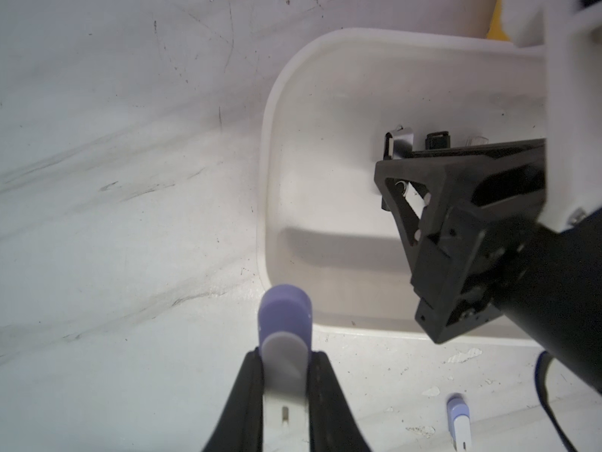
Tell me the distance between the camera and the surface at <244, 347>. Answer: 240 millimeters.
Can you tell how far the surface at <374, 267> is from the camera? Answer: 226 millimeters.
i need the depth for the surface at <247, 190> Answer: 206 millimeters.
Which is farther away in this picture, the surface at <444, 315> or the surface at <90, 191>? Answer: The surface at <90, 191>.
